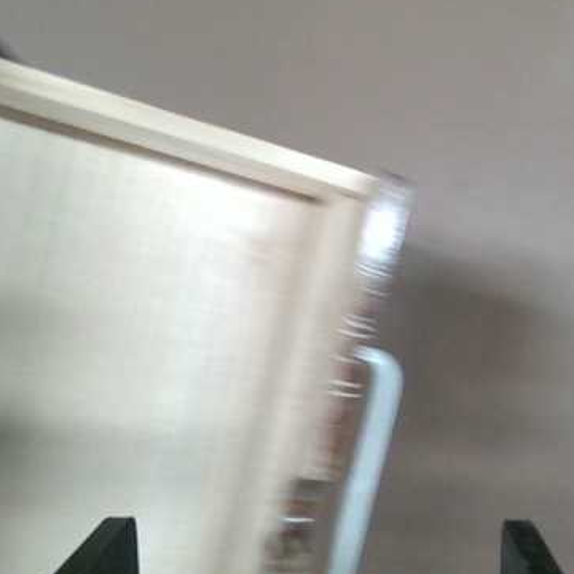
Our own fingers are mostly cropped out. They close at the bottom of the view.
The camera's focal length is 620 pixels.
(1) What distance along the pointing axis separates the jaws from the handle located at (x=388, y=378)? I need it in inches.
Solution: 11.7
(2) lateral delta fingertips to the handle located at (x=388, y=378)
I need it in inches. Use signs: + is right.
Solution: 1.2
